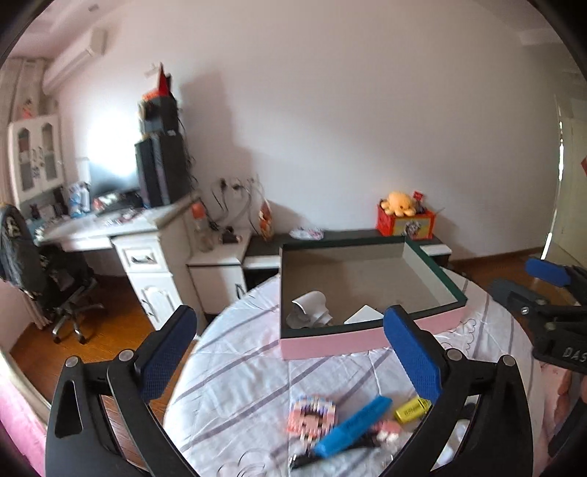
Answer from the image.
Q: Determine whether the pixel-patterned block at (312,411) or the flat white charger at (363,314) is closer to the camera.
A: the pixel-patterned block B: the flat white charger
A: A
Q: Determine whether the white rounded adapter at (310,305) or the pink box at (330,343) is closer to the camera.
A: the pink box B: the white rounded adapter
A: A
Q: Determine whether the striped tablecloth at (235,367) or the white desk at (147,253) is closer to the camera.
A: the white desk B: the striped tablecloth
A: B
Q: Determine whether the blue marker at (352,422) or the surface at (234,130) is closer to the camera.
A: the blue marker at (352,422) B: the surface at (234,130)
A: A
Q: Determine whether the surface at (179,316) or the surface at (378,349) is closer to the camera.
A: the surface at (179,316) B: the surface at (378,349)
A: A
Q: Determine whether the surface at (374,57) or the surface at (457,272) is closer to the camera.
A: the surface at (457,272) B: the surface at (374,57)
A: B
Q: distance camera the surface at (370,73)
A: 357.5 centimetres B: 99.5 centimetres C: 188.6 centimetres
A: B
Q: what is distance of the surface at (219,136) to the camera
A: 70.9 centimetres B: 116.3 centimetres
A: B
